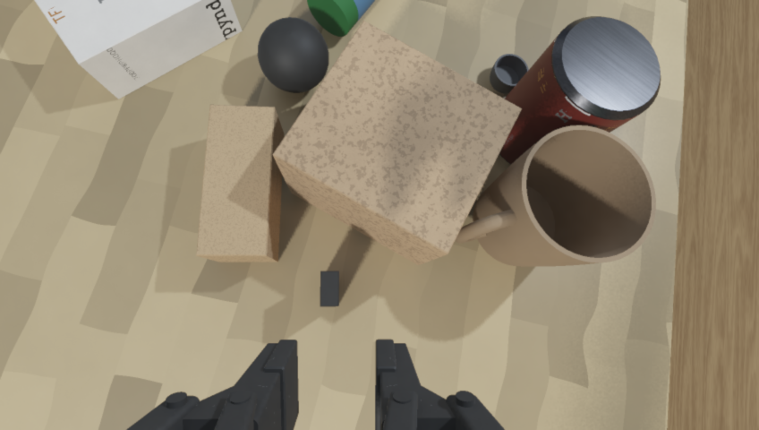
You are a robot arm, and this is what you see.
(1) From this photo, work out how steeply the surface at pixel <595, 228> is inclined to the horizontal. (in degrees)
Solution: 87
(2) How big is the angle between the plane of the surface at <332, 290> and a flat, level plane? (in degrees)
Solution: 0
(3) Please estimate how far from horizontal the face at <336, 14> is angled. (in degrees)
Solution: 90
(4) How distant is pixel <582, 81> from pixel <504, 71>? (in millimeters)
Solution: 131
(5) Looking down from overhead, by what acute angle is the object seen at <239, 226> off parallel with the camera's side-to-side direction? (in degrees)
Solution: 90
